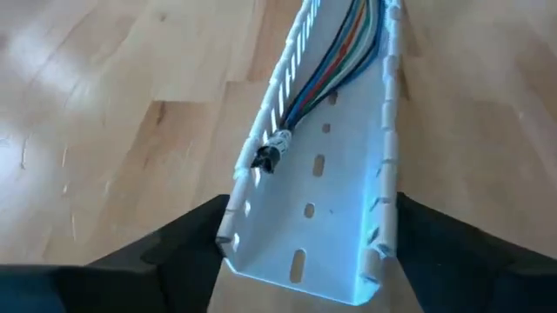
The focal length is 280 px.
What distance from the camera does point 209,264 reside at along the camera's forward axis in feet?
0.280

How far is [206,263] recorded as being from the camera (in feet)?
0.272

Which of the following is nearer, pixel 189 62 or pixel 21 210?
pixel 21 210

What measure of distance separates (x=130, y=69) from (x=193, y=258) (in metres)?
0.176

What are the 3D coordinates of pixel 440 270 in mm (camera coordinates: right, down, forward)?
(43, 30, 75)

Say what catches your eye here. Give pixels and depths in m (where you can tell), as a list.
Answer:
- cables (326,64)
- channel (335,174): 0.144 m

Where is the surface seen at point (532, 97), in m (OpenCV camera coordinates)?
(0.160, -0.039, 0.178)

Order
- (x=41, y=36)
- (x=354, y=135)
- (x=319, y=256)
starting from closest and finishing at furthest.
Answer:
(x=319, y=256)
(x=354, y=135)
(x=41, y=36)

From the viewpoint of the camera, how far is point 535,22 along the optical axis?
22.5 centimetres

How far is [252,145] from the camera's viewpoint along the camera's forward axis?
119 mm

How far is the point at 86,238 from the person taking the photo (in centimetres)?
13.0

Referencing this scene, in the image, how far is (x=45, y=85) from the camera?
191 millimetres

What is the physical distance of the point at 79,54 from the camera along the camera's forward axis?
210 millimetres

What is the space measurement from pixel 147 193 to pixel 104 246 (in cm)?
3.0

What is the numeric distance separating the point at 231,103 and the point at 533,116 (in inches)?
7.29

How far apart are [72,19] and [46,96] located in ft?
0.314

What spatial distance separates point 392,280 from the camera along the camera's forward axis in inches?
4.65

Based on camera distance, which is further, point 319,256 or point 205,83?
point 205,83
